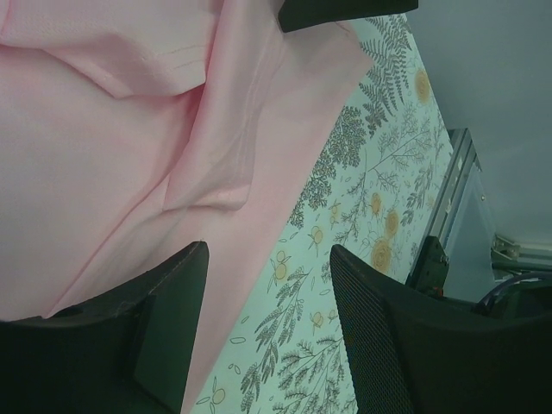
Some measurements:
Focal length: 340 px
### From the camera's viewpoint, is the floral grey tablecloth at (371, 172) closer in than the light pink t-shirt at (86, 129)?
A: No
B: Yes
A

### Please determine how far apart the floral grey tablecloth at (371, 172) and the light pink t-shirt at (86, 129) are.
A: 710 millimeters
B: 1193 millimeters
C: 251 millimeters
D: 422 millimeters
C

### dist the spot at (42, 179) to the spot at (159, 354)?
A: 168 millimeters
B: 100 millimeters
B

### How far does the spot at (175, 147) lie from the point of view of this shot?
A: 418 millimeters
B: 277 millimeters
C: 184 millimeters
C

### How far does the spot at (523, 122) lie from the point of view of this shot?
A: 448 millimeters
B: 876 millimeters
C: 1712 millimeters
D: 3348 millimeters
A

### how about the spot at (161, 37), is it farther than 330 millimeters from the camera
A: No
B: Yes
A

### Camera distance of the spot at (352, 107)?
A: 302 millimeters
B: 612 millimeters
A

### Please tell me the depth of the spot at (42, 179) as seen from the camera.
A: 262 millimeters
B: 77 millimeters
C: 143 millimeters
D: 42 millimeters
C

